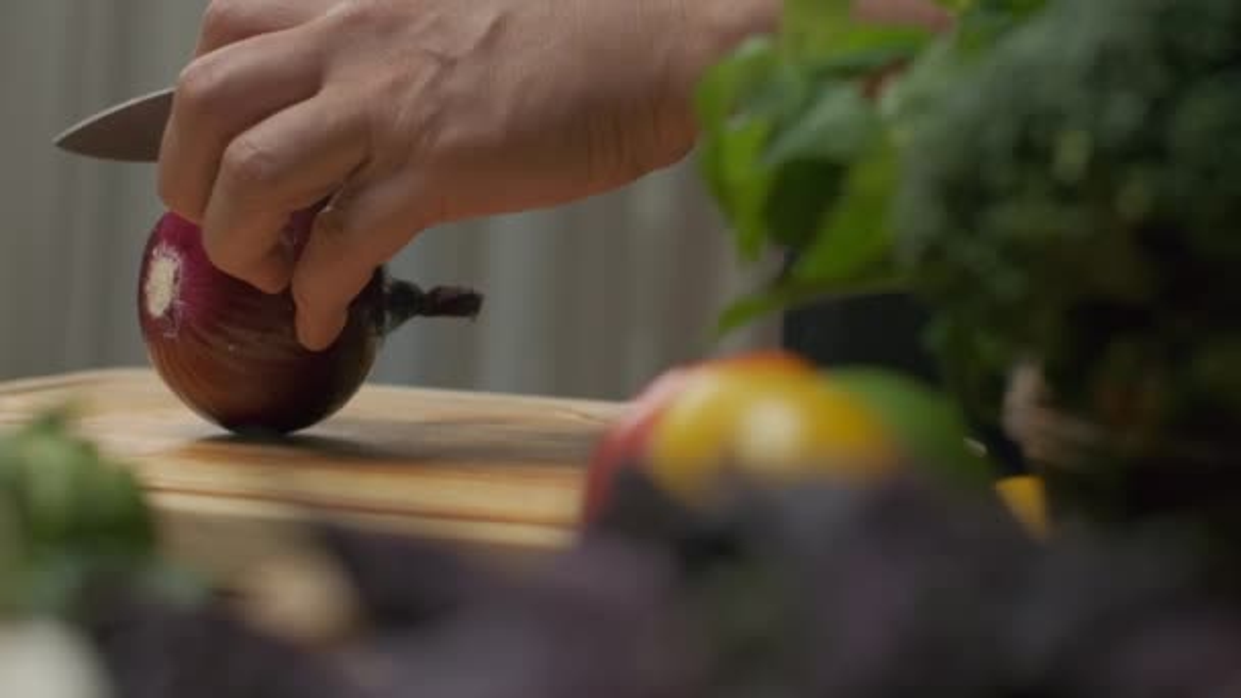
<question>The plant stem at x=425, y=303, the red onion at x=260, y=335: bigger?</question>
<answer>The red onion.</answer>
<question>camera to the knife distance pls</question>
<answer>About 31.7 inches.</answer>
<question>Guess how far the plant stem at x=425, y=303 is from the lens.</question>
<answer>About 32.2 inches.</answer>
<question>Can you estimate how wide the red onion at x=260, y=335 actually is?</question>
<answer>About 2.6 inches.</answer>
<question>i wonder if the plant stem at x=425, y=303 is wider than 0.8 inches
(Y/N)</question>
<answer>N.</answer>
